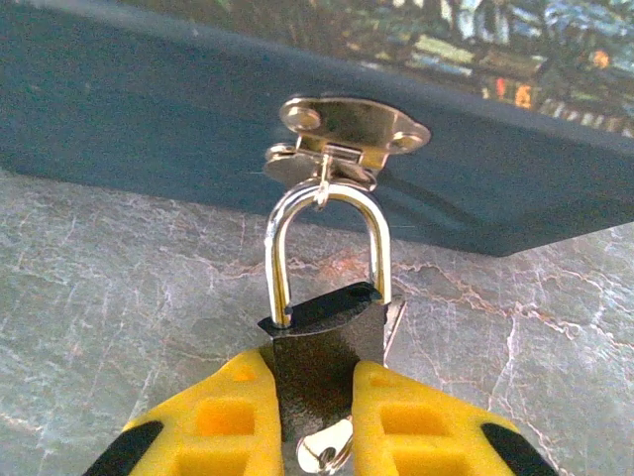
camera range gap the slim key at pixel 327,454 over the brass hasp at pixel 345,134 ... 0.029 meters.
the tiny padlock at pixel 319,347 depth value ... 0.084 meters.
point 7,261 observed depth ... 0.098 meters.
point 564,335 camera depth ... 0.133 meters.
